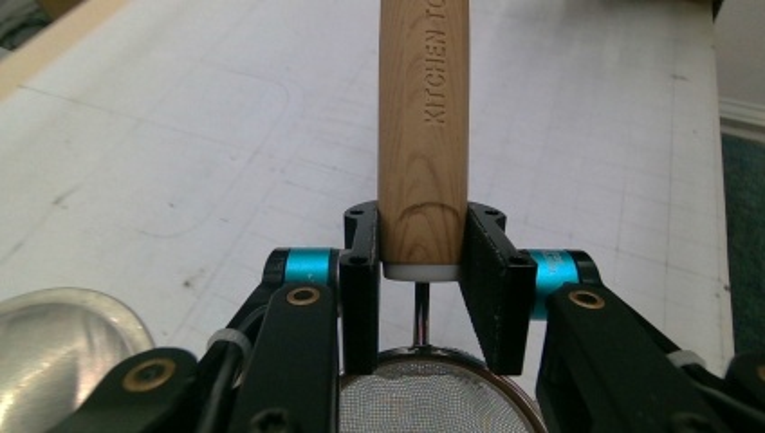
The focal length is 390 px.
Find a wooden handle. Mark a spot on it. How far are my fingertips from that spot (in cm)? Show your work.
Where the fingertips would meet: at (418, 238), depth ≈ 11.2 cm
Wooden handle: at (423, 24), depth ≈ 8.1 cm
Ahead = object depth − fingertip depth = 8.1 − 11.2 = -3.1 cm
Right of the fingertips ≈ -0.2 cm
Down from the fingertips ≈ -4.7 cm
Total distance = √(ahead² + right² + down²) = √((-3.1)² + (-0.2)² + (-4.7)²) = 5.6 cm
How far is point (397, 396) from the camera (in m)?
0.09
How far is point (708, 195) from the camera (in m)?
0.22
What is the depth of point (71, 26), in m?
0.36
